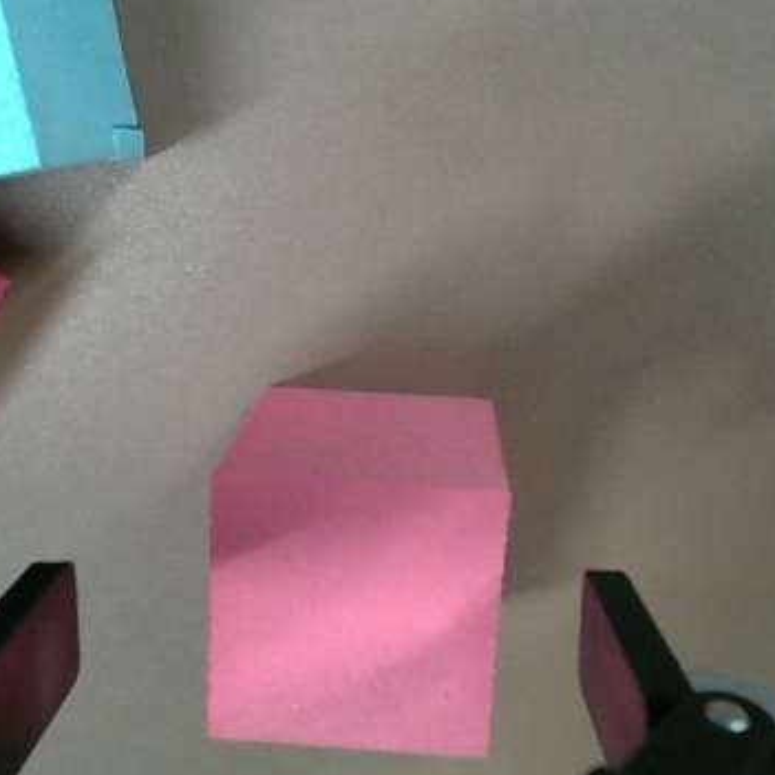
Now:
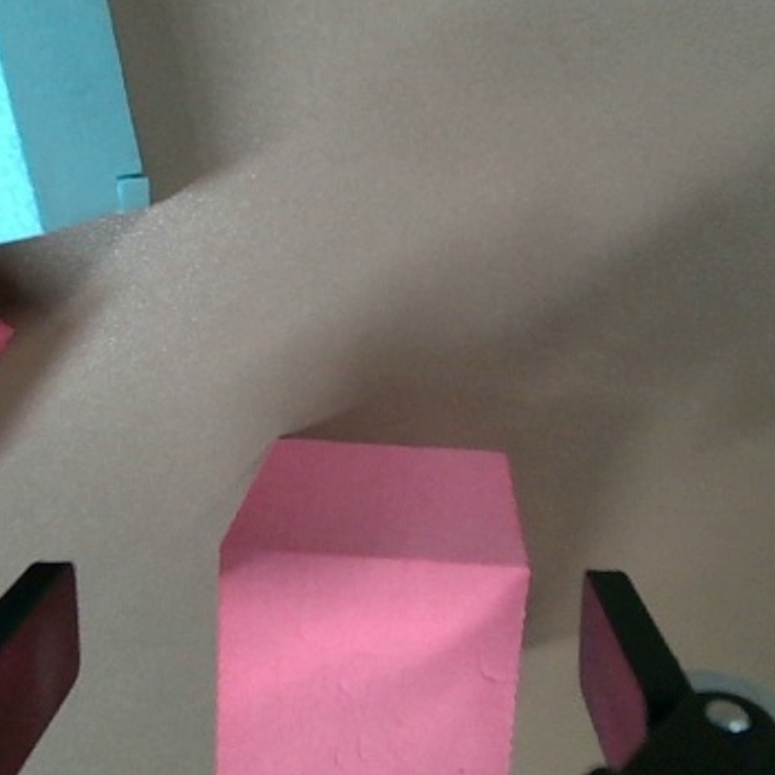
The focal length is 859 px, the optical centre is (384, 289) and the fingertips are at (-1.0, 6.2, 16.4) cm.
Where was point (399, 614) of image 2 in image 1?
[385, 540]
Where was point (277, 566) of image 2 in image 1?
[266, 496]
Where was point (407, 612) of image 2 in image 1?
[393, 538]
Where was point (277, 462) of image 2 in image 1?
[268, 407]
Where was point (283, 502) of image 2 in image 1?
[274, 440]
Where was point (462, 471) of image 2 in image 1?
[449, 415]
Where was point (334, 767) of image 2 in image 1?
[323, 690]
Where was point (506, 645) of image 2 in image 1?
[489, 569]
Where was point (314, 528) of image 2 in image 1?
[303, 462]
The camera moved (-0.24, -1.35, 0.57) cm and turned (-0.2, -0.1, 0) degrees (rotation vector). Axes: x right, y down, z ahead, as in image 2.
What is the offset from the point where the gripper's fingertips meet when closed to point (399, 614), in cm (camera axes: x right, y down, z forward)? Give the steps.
In image 1: (385, 540)
Lens distortion: small
With the camera's turn undone = (385, 540) rotated by (0.2, 0.1, 0) degrees = (386, 537)
Shift in y = 537 − 614 = -77 px
Pixels from centre = 537 − 289 = 248 px
Depth = (focal length × move down − pixels from centre × move ahead) ÷ shift = (859 × (-1.35) − 248 × 0.57) ÷ (-77) = (-1159.65 − 141.36) ÷ (-77) = -1301.01 ÷ (-77) = 16.9 cm
Right of the camera = (x − centre x) × depth ÷ focal length = (399 − 384) × 16.9 ÷ 859 = 0.3 cm
Down from the camera = (y − centre y) × depth ÷ focal length = (614 − 289) × 16.9 ÷ 859 = 6.4 cm
Offset = (right, down, depth) − fingertips = (0.3, 6.4, 16.9) − (-1.0, 6.2, 16.4) = (1.3, 0.2, 0.5) cm
Between the fingers? yes
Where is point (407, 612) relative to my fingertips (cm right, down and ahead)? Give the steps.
In image 1: (393, 538)
Lens distortion: small
With the camera's turn undone = (393, 538) rotated by (0.2, 0.1, 0) degrees = (394, 535)
Shift in y = 535 − 612 = -77 px
Pixels from centre = 535 − 289 = 246 px
Depth = (focal length × move down − pixels from centre × move ahead) ÷ shift = (859 × (-1.35) − 246 × 0.57) ÷ (-77) = (-1159.65 − 140.22) ÷ (-77) = -1299.87 ÷ (-77) = 16.9 cm
Right of the camera = (x − centre x) × depth ÷ focal length = (407 − 384) × 16.9 ÷ 859 = 0.5 cm
Down from the camera = (y − centre y) × depth ÷ focal length = (612 − 289) × 16.9 ÷ 859 = 6.4 cm
Offset = (right, down, depth) − fingertips = (0.5, 6.4, 16.9) − (-1.0, 6.2, 16.4) = (1.5, 0.2, 0.5) cm
Between the fingers? yes
